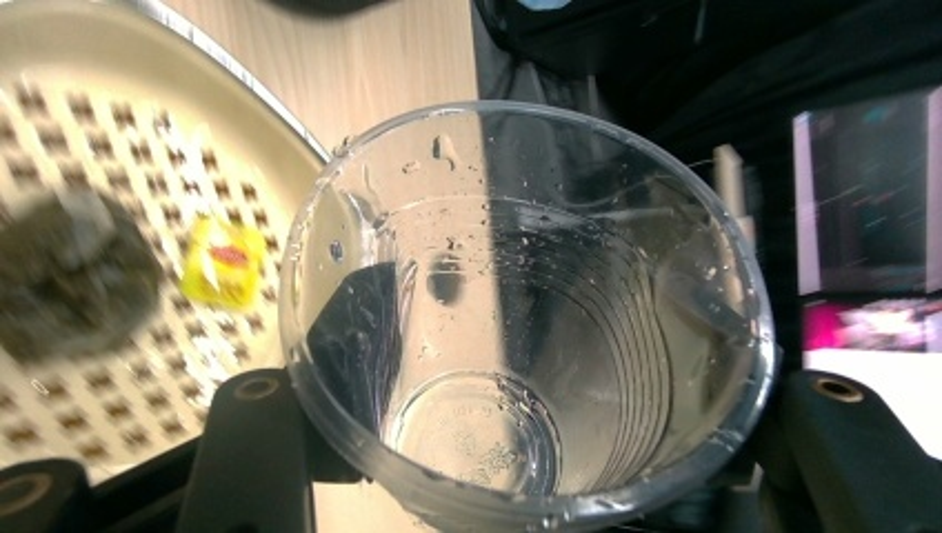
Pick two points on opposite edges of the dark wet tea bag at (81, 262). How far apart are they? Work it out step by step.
Real size ≈ 5.0 cm
Edges: (81, 192), (81, 358)
Size in the image = 358 − 192 = 166 px
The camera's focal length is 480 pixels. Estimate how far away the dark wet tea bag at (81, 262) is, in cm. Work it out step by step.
Depth = focal length × real size ÷ size in the image = 480 × 5.0 ÷ 166 = 14.5 cm
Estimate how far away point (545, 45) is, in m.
1.72
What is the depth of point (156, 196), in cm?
16.2
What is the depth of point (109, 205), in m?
0.15
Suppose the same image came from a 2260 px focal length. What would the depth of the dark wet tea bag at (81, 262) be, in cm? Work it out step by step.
Depth = focal length × real size ÷ size in the image = 2260 × 5.0 ÷ 166 = 68.1 cm
